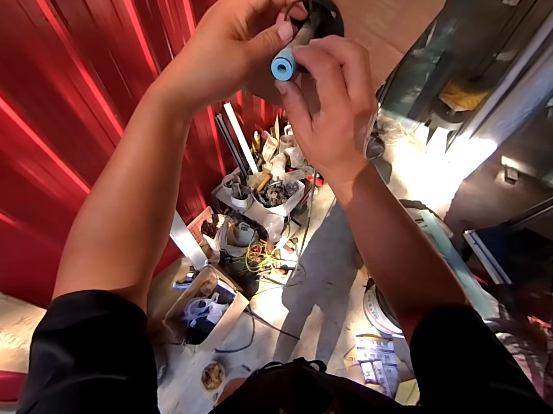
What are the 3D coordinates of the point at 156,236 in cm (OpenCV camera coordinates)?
(-14.6, 3.5, 30.0)

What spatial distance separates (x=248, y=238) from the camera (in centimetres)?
167.9

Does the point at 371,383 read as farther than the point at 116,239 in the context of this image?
Yes

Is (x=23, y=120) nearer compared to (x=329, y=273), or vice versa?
(x=23, y=120)

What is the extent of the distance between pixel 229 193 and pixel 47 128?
86.5 centimetres

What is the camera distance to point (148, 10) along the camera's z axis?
83.2 centimetres

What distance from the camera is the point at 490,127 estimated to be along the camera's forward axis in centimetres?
210.7

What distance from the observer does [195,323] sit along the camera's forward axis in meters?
1.543

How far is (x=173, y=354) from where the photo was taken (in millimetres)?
1462

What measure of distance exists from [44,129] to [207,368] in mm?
1360

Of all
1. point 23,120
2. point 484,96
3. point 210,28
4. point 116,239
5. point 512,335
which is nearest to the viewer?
point 210,28

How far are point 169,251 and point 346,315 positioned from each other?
1292 mm

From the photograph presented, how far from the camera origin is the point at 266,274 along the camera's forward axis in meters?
1.735

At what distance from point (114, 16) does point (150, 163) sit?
0.823 meters

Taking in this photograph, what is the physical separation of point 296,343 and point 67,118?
1.578 m

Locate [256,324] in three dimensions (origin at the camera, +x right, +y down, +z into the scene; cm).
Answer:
(-12.6, 75.8, 158.7)

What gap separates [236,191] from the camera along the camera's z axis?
1500 millimetres

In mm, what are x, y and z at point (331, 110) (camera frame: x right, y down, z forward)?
(56, -99, 253)

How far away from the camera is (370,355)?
4.944 feet

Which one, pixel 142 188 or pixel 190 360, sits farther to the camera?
pixel 190 360

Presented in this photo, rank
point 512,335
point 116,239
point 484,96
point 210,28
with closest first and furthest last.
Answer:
point 210,28
point 116,239
point 512,335
point 484,96

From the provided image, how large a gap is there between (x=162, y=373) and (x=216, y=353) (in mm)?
301

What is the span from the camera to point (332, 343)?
1.560m
